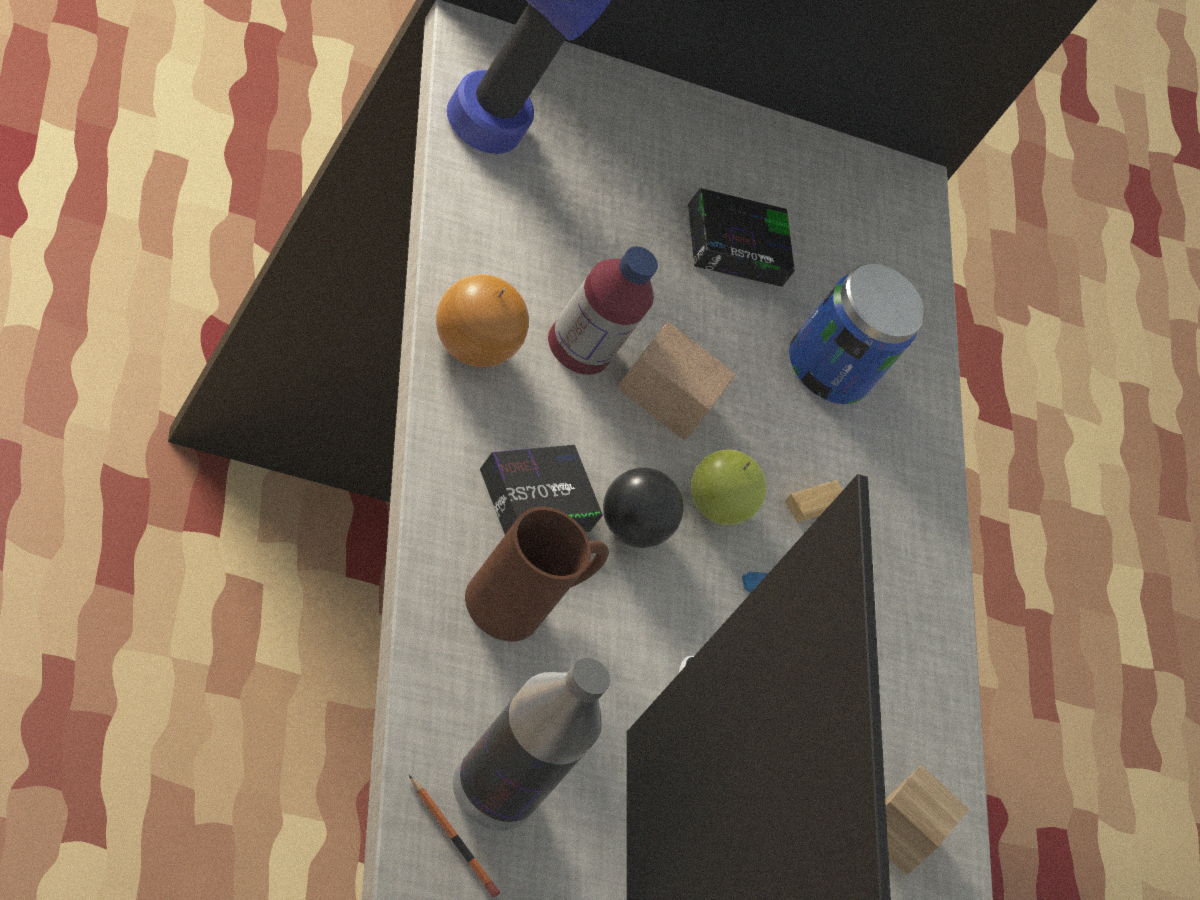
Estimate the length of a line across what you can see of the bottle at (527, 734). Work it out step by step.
True size ≈ 6.7 cm
Endpoints: (501, 712), (570, 769)
Size in pixels = √((570 − 501)² + (769 − 712)²) = 89 px
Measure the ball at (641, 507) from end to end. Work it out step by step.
True size ≈ 6.6 cm
Endpoints: (614, 535), (671, 479)
Size in pixels = √((671 − 614)² + (535 − 479)²) = 80 px
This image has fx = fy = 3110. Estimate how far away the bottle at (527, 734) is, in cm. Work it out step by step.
Distance = focal length × true size / size in pixels = 3110 × 6.7 / 89 = 234.1 cm
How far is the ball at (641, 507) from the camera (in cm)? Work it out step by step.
Distance = focal length × true size / size in pixels = 3110 × 6.6 / 80 = 256.6 cm
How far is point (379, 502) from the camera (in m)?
3.486
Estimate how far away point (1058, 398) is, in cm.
405.0
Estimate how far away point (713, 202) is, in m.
2.818
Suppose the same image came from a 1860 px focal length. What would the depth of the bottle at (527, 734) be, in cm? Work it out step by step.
Distance = focal length × true size / size in pixels = 1860 × 6.7 / 89 = 140.0 cm
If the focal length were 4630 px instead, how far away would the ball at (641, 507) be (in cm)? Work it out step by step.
Distance = focal length × true size / size in pixels = 4630 × 6.6 / 80 = 382.0 cm
